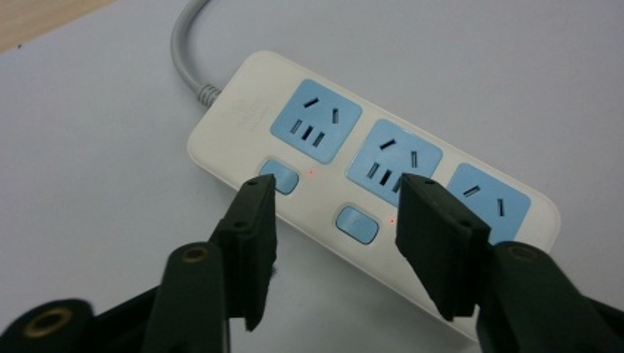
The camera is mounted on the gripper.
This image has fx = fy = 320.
Q: The power strip stays where it is. Does the blue switch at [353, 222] need to move up or down in the image to get there?
Options: up | down
A: up
Q: Is the blue switch less than 0.03 m in width?
Options: Yes | No
A: Yes
